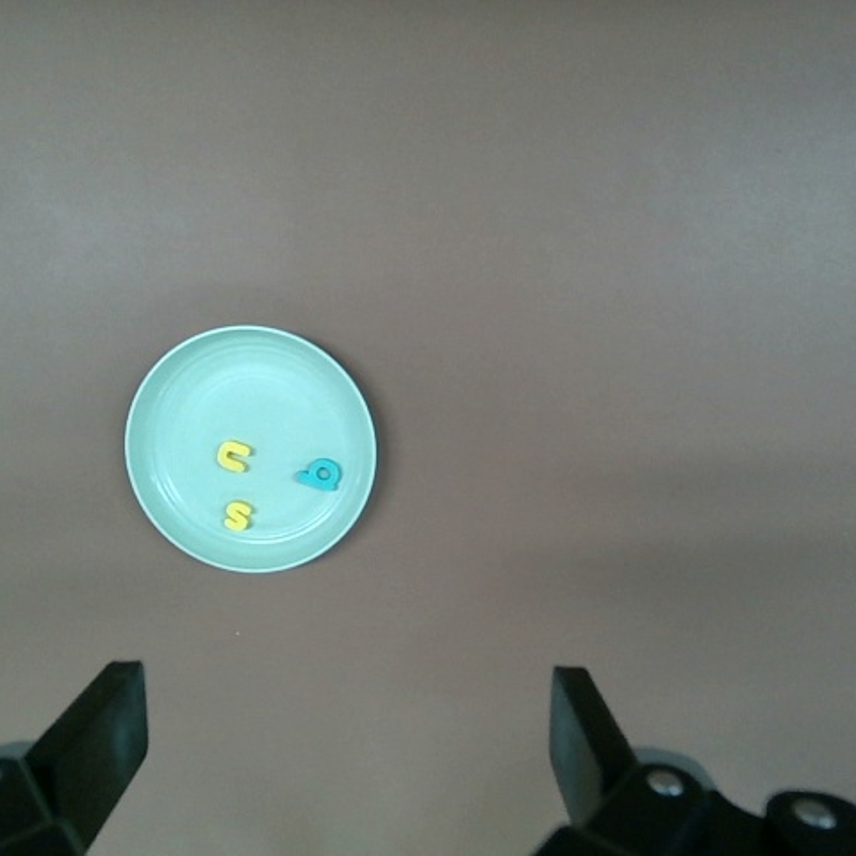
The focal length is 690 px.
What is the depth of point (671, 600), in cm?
58.5
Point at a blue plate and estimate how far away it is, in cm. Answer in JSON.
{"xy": [263, 509], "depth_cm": 57.2}
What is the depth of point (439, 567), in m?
0.583
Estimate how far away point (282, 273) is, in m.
0.547
